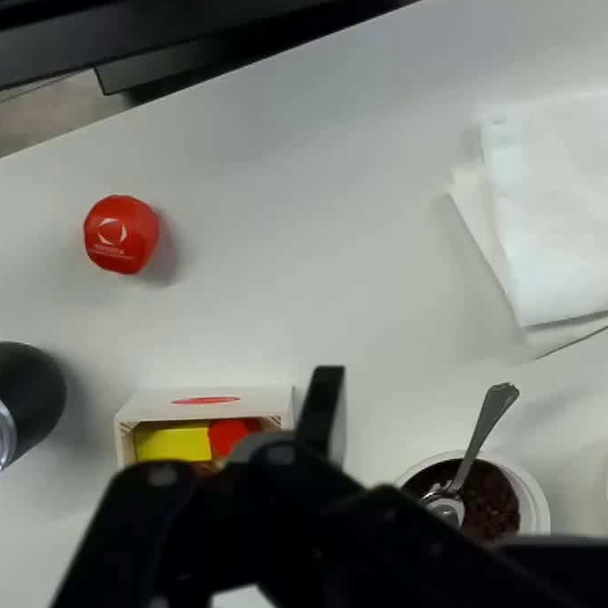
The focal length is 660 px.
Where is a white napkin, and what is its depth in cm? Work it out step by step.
Location: (573, 210)
Opposite edges: (526, 101), (586, 336)
Size in pixels = sqrt((586 - 526)^2 + (336 - 101)^2) = 243 px
Physical size ≈ 20.5 cm
Distance from the camera = focal length * physical size / size in pixels = 660 * 20.5 / 243 = 55.7 cm
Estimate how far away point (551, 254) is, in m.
0.551
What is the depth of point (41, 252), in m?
0.532
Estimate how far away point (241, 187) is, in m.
0.534
